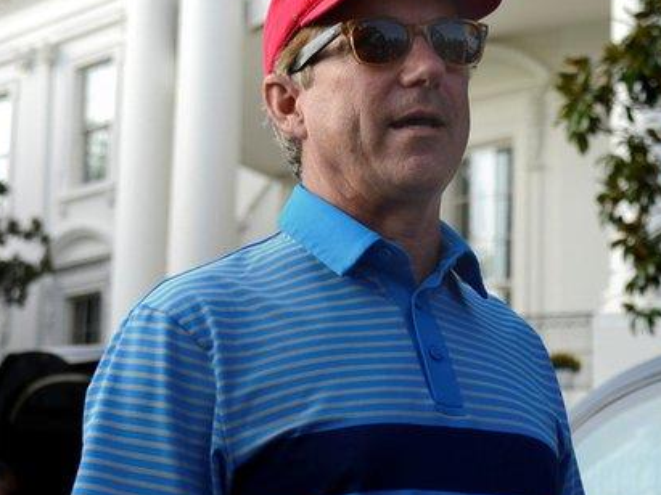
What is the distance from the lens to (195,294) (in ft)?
7.43

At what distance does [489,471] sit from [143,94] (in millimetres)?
23529

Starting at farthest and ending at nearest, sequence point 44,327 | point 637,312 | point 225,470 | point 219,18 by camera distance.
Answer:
point 44,327, point 219,18, point 637,312, point 225,470

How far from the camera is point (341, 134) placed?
7.95ft

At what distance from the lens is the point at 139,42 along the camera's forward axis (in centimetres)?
2581

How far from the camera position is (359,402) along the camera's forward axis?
2214 millimetres

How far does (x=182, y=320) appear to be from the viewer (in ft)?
7.33

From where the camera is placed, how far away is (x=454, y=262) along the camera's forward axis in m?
2.50

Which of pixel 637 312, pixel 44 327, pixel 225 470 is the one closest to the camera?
pixel 225 470

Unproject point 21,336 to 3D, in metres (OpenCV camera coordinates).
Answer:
(-4.72, 1.37, 31.63)

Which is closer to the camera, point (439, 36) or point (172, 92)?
point (439, 36)

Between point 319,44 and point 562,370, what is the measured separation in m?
19.4

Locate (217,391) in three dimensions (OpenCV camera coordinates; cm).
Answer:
(-12, 15, 220)

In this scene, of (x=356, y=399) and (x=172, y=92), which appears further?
(x=172, y=92)

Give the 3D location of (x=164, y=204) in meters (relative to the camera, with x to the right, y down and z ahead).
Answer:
(-2.06, -0.53, 25.67)

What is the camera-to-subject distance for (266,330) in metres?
2.25

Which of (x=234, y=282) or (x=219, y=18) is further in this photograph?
(x=219, y=18)

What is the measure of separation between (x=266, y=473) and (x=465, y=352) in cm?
31

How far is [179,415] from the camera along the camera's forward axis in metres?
2.19

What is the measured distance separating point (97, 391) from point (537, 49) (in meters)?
22.7

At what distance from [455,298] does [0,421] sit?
211 inches

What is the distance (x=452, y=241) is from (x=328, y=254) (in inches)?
10.3

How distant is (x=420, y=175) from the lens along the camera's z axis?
238 centimetres
